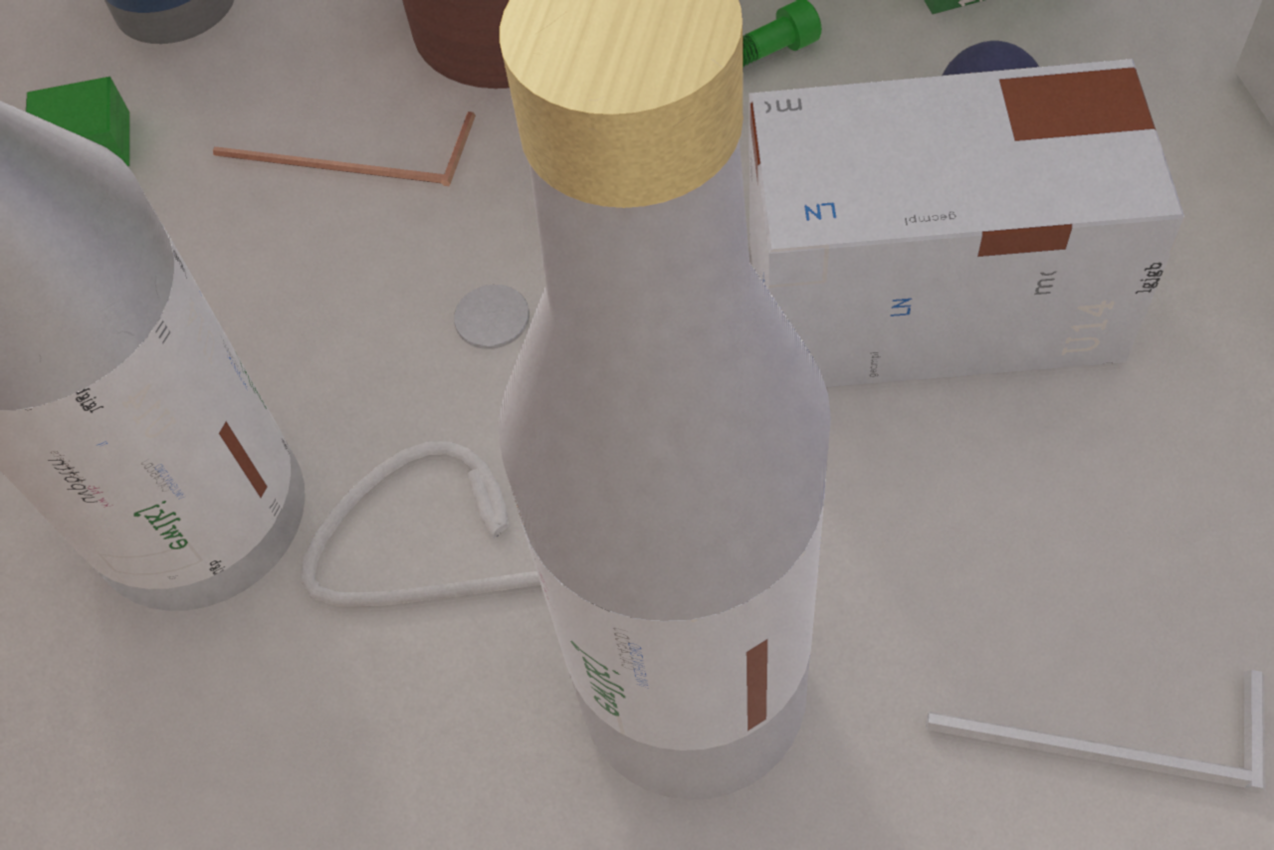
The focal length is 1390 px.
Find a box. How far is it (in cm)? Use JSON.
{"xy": [961, 219], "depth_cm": 35.7}
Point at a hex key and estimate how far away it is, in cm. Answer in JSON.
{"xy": [360, 167], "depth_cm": 46.9}
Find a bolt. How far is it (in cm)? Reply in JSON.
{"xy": [783, 32], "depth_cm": 47.6}
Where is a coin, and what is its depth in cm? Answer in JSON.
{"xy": [492, 317], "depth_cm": 43.4}
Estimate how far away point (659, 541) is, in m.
0.23
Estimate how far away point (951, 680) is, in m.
0.36
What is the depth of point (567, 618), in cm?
27.7
